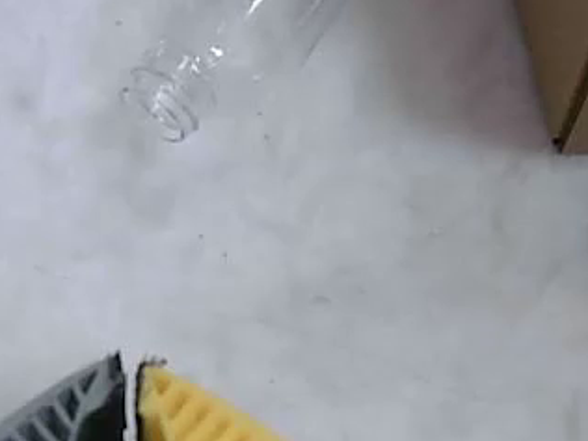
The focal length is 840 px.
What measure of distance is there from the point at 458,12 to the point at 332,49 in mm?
34

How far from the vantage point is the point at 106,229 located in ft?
0.671

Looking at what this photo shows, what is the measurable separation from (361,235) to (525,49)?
6.7 cm

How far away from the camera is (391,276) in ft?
0.641

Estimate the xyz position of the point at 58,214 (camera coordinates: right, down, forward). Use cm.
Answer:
(-6.0, -0.1, 20.8)

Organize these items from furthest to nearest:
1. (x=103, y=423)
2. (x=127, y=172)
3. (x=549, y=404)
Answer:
(x=127, y=172) → (x=549, y=404) → (x=103, y=423)

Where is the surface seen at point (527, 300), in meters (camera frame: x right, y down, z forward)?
(0.050, 0.018, 0.192)

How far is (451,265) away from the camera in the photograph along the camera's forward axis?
0.644 ft

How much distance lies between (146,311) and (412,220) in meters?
0.066

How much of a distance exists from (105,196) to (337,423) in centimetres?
8.1

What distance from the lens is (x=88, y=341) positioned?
191mm

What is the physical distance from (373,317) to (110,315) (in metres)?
0.060

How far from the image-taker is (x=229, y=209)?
0.206 m

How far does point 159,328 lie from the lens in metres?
0.192

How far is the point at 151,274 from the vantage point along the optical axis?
19.8 centimetres

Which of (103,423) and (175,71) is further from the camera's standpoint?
(175,71)

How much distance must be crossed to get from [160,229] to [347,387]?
59mm

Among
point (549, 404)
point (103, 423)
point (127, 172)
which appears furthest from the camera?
point (127, 172)

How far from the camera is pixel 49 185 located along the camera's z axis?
212 millimetres

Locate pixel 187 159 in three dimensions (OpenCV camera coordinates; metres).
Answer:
(-0.027, -0.016, 0.213)

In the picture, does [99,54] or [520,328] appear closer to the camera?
[520,328]

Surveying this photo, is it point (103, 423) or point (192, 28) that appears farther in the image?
point (192, 28)

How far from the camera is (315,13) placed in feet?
0.760
